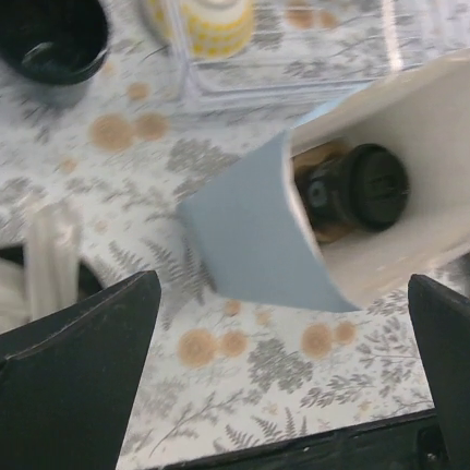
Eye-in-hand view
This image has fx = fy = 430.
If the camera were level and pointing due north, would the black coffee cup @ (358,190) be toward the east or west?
east
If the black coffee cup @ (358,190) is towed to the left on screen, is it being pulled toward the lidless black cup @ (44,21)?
yes
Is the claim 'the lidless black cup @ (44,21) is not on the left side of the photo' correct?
no
